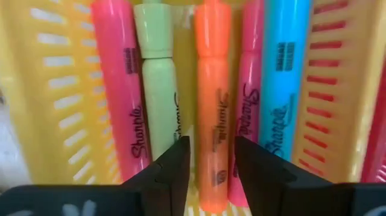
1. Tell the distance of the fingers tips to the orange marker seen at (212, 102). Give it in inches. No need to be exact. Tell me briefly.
Right now, the orange marker seen at (212, 102) is 1 inch from the gripper tips.
